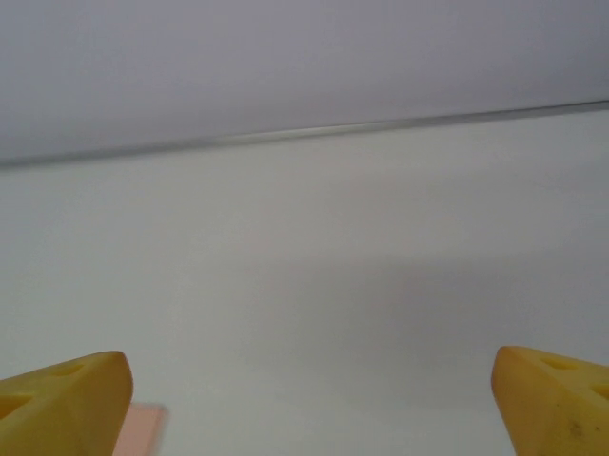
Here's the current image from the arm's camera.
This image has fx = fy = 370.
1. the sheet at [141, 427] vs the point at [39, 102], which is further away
Between the sheet at [141, 427] and the point at [39, 102], the one lying at greater depth is the point at [39, 102].
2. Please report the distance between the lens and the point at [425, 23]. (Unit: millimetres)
The distance from the camera to the point at [425, 23] is 336 mm.
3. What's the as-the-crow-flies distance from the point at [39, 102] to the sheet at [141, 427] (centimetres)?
Between the point at [39, 102] and the sheet at [141, 427], the distance is 38 cm.
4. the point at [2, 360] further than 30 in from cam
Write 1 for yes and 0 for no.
0
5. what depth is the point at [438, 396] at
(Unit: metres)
Along the camera's viewing axis, the point at [438, 396] is 0.23 m out.
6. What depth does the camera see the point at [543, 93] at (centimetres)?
The z-distance from the camera to the point at [543, 93] is 38 cm.
